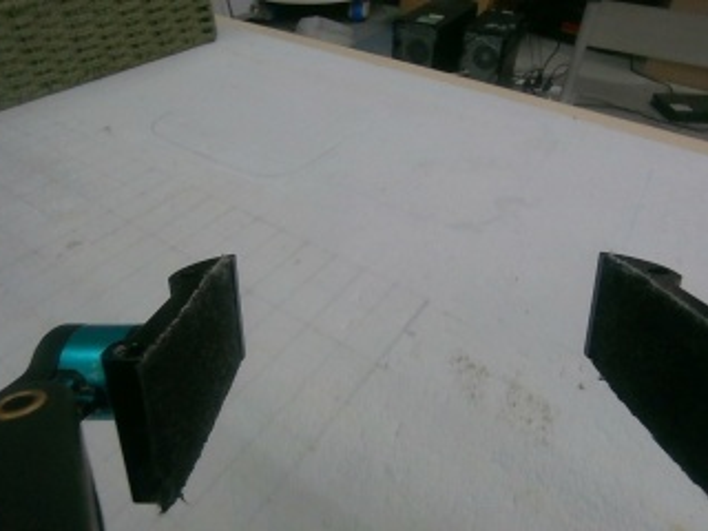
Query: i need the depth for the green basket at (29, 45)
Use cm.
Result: 39.6 centimetres
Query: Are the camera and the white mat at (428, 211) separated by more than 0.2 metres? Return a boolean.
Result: true
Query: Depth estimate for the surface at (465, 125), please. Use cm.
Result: 39.2 centimetres
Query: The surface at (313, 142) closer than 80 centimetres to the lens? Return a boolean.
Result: true
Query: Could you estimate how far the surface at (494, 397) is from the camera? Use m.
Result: 0.203 metres
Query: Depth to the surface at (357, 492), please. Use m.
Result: 0.173 metres
